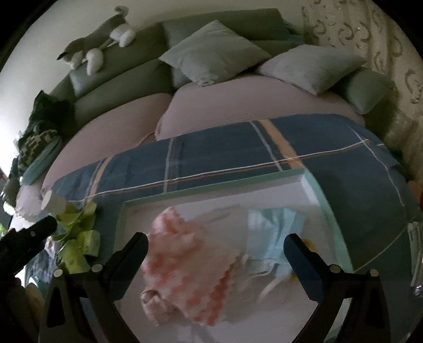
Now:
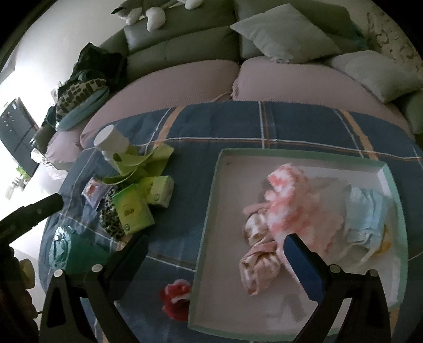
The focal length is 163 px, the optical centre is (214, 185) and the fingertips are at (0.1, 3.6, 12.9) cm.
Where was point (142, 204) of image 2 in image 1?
[78, 256]
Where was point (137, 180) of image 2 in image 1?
[75, 235]
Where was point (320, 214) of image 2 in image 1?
[204, 252]
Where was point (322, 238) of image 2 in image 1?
[212, 275]
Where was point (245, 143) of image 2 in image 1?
[150, 189]
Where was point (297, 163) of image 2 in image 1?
[192, 200]
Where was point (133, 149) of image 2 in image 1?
[72, 207]
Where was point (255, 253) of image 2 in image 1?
[147, 291]
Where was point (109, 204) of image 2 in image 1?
[59, 257]
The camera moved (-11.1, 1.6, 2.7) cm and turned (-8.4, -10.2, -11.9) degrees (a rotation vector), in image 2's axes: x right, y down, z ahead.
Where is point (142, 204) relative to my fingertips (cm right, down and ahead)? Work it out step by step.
Same point in image 1: (78, 256)
Lens distortion: too large to triangulate
Estimated depth ≈ 20.5 cm
Right of the camera ≈ -9.9 cm
Down from the camera ≈ 2.5 cm
From the fingertips = (right, down, depth) - fingertips = (-9.9, 2.5, 20.5) - (0.1, 3.6, 12.9) = (-10.0, -1.1, 7.6) cm
Between the fingers? no
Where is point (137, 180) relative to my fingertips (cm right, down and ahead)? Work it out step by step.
Same point in image 1: (75, 235)
Lens distortion: too large to triangulate
Estimated depth ≈ 24.6 cm
Right of the camera ≈ -12.7 cm
Down from the camera ≈ -0.9 cm
From the fingertips = (right, down, depth) - fingertips = (-12.7, -0.9, 24.6) - (0.1, 3.6, 12.9) = (-12.8, -4.5, 11.7) cm
Between the fingers? no
